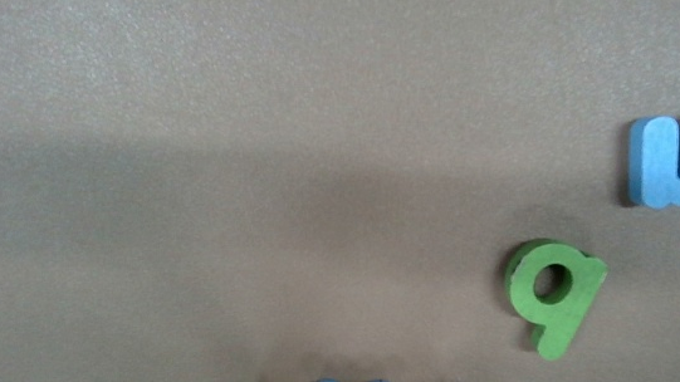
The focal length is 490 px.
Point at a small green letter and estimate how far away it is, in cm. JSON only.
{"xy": [557, 313], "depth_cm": 13.6}
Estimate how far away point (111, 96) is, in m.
0.131
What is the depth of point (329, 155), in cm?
13.4
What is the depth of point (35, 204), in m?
0.138
